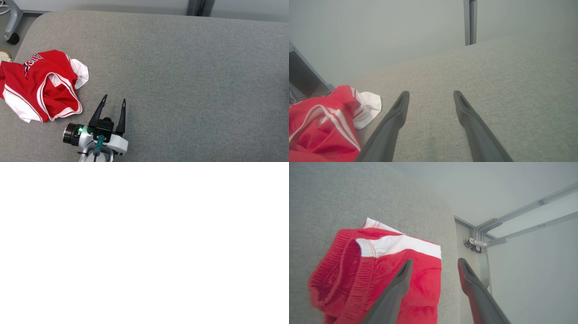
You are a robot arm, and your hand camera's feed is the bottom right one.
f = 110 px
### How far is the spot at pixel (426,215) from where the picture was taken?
The depth is 23.4 centimeters.

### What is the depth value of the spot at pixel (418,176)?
49.4 centimeters.

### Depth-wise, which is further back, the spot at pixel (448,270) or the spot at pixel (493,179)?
The more distant is the spot at pixel (493,179).

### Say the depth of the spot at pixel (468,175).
It's roughly 45.9 centimeters from the lens.

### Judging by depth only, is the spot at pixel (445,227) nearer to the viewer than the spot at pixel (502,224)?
yep

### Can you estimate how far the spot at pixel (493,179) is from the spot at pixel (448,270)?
~46.2 centimeters

